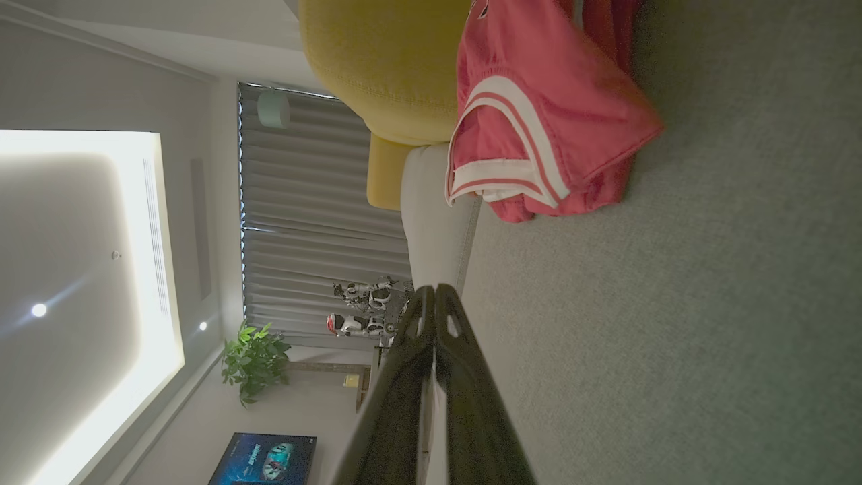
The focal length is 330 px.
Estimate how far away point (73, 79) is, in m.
1.90
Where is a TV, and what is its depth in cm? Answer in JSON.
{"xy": [264, 459], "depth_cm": 269.4}
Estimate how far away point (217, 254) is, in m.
3.88
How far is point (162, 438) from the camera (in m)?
2.85
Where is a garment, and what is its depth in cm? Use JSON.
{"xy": [557, 120], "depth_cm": 15.9}
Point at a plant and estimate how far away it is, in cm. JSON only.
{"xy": [256, 358], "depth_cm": 342.8}
